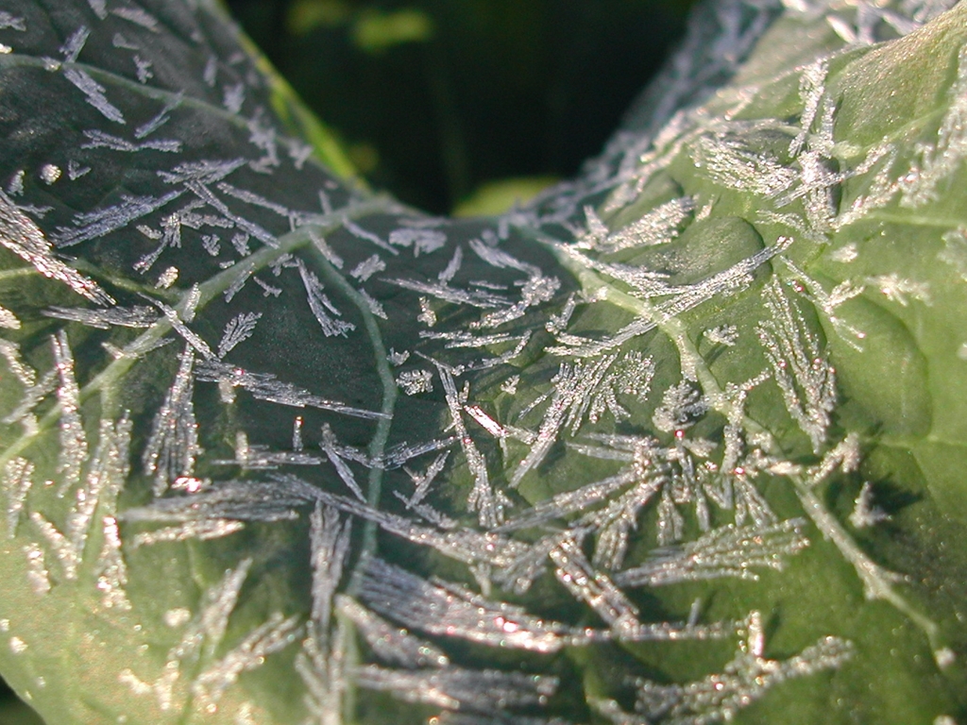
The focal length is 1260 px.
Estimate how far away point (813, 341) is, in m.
0.09
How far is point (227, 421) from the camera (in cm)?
8.2
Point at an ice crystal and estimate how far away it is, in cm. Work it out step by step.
Position in the image: (460, 686)
Opposite edges: (356, 681), (553, 692)
Apparent size = √((553 - 356)² + (692 - 681)²) = 197 px
True size ≈ 1.2 cm
Distance from the camera = focal length · true size / apparent size = 1260 · 1.2 / 197 = 7.7 cm
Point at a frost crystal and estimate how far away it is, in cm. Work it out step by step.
Position in the image: (720, 556)
Opposite edges: (615, 579), (805, 536)
Apparent size = √((805 - 615)² + (579 - 536)²) = 195 px
True size ≈ 1.2 cm
Distance from the camera = focal length · true size / apparent size = 1260 · 1.2 / 195 = 7.8 cm
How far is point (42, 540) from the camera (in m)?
0.08
